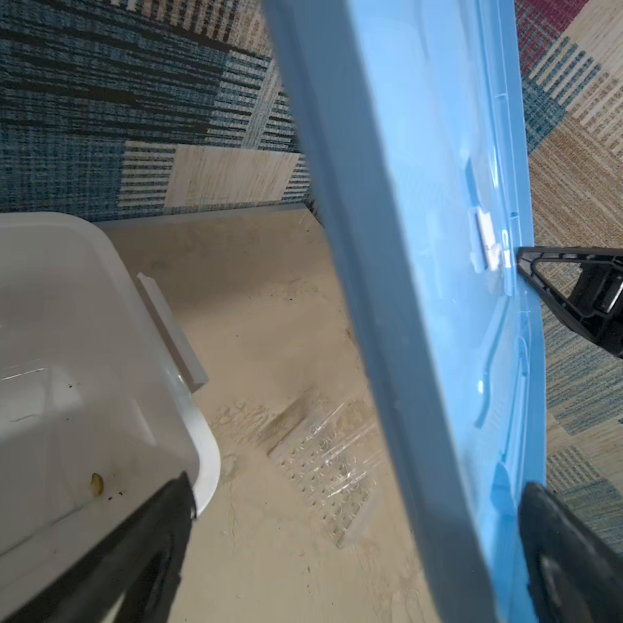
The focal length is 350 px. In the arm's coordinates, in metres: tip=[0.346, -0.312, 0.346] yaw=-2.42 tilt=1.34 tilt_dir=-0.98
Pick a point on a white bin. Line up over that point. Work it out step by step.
White bin: pixel (35, 392)
Where the gripper would land: (352, 502)
Error right in the image ≈ -0.169 m
Error up in the image ≈ 0.161 m
Image right, in the arm's axes = (cos(yaw), sin(yaw)) = (cos(-2.42), sin(-2.42)) = (-0.751, -0.661)
Image up, in the arm's axes = (-sin(yaw), cos(yaw)) = (0.661, -0.751)
Move = error right * image right + error up * image up = -0.169 * (-0.751, -0.661) + 0.161 * (0.661, -0.751) = (0.233, -0.009) m
Goal = tip + move = (0.346, -0.312) + (0.233, -0.009) = (0.579, -0.321) m
Length of the move = sqrt(0.233^2 + (-0.009)^2) = 0.233 m
Lined up before the move (within 0.02 m)? 0.233 >= 0.02, so no
